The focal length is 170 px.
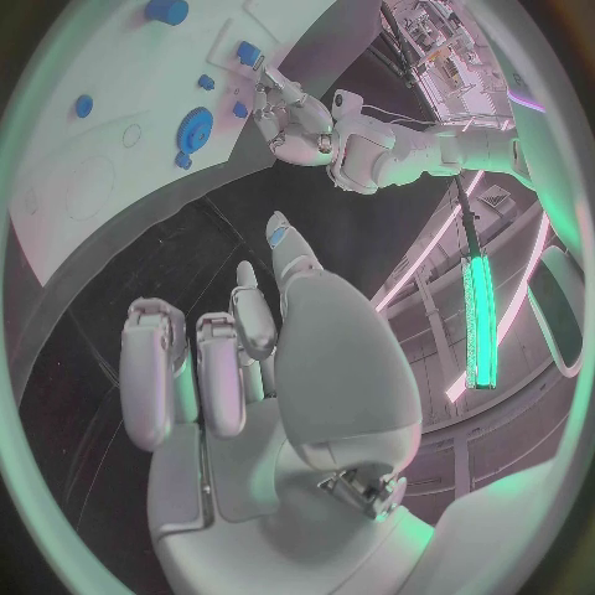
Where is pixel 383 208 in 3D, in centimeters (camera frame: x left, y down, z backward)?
(-63.1, -48.6, -98.7)

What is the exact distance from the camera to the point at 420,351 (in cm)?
219.9

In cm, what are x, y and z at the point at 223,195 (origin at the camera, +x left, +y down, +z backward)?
(36.4, -43.9, -79.3)

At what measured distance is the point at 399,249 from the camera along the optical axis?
44.55 inches

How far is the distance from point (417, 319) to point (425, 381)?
84.0 centimetres

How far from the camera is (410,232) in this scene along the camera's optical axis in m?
1.083

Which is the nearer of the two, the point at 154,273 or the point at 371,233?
the point at 154,273

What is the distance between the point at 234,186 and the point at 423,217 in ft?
4.567

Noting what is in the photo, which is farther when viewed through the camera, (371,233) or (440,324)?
(440,324)

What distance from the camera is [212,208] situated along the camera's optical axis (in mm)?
764

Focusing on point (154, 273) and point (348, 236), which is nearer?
point (154, 273)

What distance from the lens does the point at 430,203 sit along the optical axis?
0.997m

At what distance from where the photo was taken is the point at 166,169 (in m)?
0.182

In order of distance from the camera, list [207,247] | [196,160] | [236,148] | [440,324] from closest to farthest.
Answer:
[196,160] → [236,148] → [207,247] → [440,324]

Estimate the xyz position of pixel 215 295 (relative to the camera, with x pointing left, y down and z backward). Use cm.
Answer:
(37.7, -0.6, -77.5)

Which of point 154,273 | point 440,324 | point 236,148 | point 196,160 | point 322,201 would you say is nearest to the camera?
point 196,160

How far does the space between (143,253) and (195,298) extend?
0.288 metres

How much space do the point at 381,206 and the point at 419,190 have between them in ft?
1.275

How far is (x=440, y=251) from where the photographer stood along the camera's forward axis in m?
2.392

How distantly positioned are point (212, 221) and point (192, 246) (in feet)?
0.497

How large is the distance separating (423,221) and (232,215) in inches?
55.40

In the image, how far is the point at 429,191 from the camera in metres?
0.953

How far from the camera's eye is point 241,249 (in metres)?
0.871
